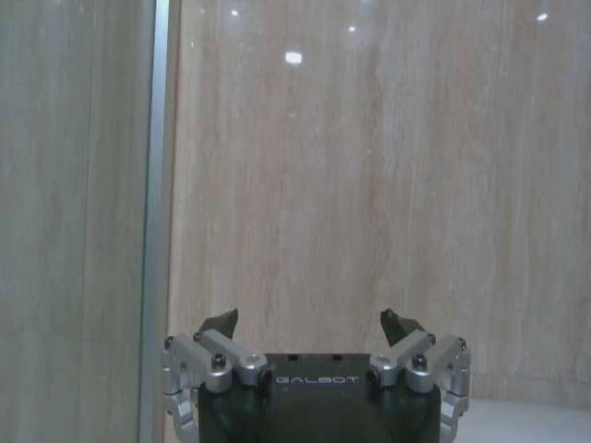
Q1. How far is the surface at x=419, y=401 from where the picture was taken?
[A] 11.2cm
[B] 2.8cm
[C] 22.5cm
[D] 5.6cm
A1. [A]

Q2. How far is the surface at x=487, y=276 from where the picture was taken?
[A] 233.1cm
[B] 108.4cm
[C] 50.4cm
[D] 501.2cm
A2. [C]

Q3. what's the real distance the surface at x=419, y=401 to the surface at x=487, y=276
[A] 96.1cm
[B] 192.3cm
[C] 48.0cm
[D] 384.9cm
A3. [C]

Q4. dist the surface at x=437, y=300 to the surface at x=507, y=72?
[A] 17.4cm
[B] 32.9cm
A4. [B]

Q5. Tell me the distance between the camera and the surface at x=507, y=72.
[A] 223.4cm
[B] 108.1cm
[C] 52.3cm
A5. [C]

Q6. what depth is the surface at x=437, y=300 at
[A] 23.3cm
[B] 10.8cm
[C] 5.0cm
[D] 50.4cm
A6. [D]

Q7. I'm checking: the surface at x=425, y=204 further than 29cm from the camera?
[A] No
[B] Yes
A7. [B]

